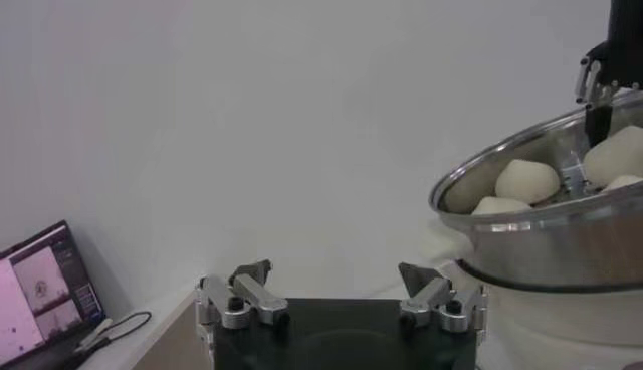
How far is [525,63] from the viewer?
0.598 meters

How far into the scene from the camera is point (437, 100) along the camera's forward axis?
627 millimetres

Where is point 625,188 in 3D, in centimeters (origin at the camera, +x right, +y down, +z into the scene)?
(19.4, 0.1, 21.0)

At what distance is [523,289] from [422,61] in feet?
1.535

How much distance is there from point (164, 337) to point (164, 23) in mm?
597

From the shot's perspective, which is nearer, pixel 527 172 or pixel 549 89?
pixel 527 172

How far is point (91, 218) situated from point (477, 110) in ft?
2.827

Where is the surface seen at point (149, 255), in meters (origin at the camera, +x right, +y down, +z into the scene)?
(-0.398, 0.158, 0.751)

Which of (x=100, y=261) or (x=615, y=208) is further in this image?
(x=100, y=261)

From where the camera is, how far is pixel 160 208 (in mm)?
731

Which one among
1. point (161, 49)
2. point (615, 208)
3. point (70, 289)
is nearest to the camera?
point (615, 208)

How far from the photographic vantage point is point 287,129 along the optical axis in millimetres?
671

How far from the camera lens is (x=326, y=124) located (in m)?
0.660

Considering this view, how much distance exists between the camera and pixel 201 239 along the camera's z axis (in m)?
0.731

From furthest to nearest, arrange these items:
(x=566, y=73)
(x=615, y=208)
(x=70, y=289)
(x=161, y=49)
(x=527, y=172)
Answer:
(x=70, y=289), (x=161, y=49), (x=566, y=73), (x=527, y=172), (x=615, y=208)

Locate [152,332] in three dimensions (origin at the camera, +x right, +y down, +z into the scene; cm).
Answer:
(-27.8, 23.6, 53.2)

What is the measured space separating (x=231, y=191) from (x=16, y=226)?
542mm

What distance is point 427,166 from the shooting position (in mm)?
651

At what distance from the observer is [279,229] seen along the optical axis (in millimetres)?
708

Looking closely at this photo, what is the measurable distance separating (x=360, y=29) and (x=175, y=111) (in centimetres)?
41.2

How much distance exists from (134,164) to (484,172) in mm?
693

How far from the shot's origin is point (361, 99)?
25.36 inches

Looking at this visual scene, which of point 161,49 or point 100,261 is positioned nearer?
point 161,49
